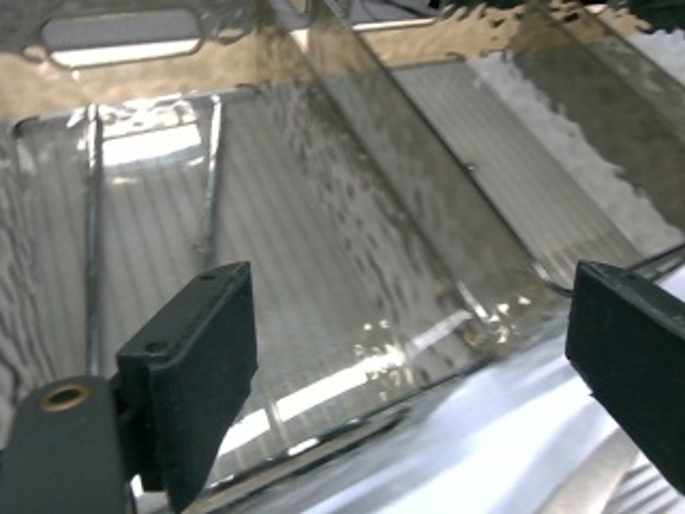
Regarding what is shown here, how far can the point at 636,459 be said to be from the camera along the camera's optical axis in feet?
0.721

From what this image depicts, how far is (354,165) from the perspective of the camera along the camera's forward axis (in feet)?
0.728

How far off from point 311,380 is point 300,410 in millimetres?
15

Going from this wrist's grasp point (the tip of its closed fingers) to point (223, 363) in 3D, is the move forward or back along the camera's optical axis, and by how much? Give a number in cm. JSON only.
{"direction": "back", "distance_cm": 2.9}

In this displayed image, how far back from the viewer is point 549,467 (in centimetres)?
21.3

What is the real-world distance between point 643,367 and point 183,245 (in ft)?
0.743

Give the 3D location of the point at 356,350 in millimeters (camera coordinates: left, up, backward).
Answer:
(-7, -46, -231)

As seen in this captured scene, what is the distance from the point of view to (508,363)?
0.791 ft

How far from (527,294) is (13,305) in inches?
8.06

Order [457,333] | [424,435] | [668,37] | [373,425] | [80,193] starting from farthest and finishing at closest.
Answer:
[668,37], [80,193], [424,435], [457,333], [373,425]

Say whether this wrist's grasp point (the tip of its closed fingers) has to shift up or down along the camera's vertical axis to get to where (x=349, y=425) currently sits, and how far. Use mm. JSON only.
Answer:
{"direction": "down", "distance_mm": 42}

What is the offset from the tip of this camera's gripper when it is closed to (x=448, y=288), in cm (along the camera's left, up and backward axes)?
(-2.3, -0.4, -6.5)

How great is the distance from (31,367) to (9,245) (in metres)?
0.059

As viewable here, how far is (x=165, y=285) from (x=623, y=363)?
8.33 inches

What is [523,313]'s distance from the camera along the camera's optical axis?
0.198 m

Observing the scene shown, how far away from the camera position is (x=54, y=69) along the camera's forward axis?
28.4cm

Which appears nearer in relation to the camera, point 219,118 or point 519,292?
point 519,292

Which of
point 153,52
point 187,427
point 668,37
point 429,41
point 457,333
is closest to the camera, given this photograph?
point 187,427

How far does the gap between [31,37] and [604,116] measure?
34.6 cm

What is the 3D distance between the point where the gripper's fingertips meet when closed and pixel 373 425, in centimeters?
5.9

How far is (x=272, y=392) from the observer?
0.704 ft

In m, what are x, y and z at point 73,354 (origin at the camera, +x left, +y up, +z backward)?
(0.119, -0.043, -0.216)

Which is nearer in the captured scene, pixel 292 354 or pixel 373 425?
pixel 373 425

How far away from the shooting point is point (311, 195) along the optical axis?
285 mm

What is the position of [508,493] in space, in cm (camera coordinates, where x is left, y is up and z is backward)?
(-7.5, -10.7, -20.4)

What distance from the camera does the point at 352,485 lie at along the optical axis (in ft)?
0.653

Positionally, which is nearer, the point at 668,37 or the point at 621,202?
the point at 621,202
